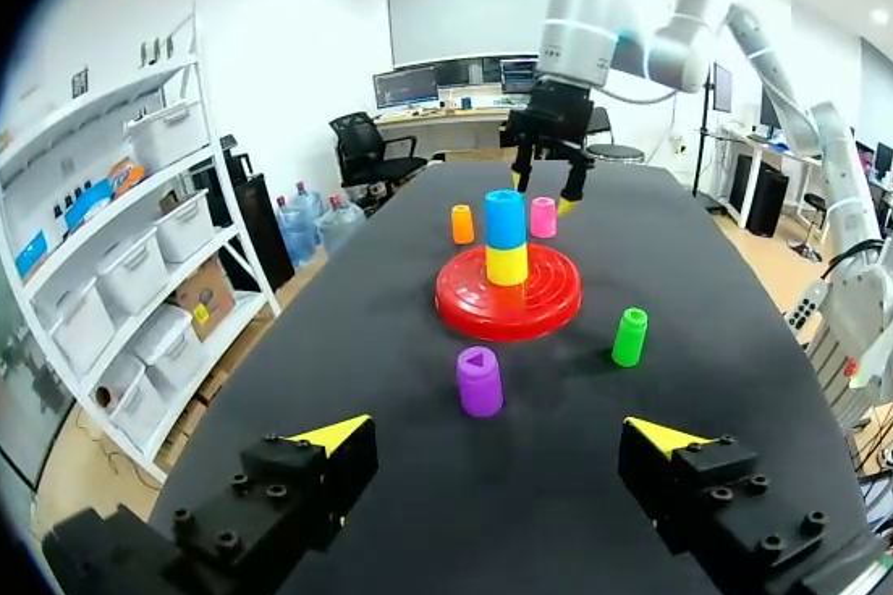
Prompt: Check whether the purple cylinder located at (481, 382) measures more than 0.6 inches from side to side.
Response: Yes.

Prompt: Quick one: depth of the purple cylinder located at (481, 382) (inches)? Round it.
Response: The purple cylinder located at (481, 382) sits about 10 inches away.

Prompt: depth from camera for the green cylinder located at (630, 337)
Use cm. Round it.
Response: Somewhere near 29 centimetres.

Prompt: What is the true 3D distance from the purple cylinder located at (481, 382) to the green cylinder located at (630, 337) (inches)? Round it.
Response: About 5 inches.

